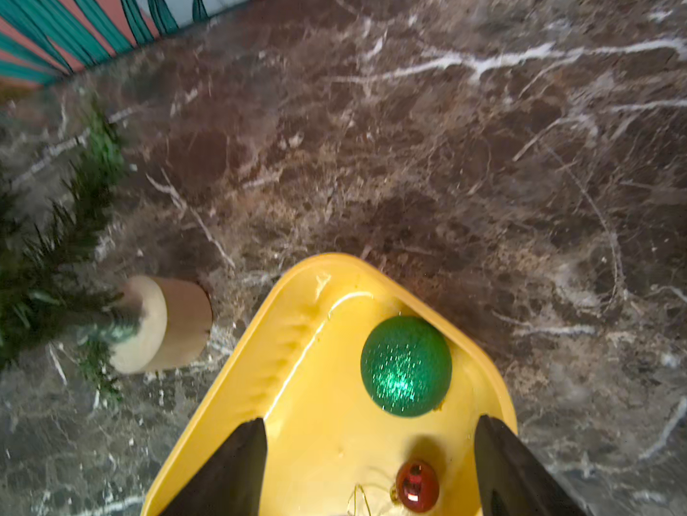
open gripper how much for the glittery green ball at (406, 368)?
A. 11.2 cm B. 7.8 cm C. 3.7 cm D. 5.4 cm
D
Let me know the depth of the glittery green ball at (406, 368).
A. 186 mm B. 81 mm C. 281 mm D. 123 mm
A
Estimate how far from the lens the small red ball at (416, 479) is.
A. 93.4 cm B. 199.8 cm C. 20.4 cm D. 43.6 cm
C
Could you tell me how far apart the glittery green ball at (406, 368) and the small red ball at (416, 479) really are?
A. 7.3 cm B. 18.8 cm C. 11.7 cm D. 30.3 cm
A
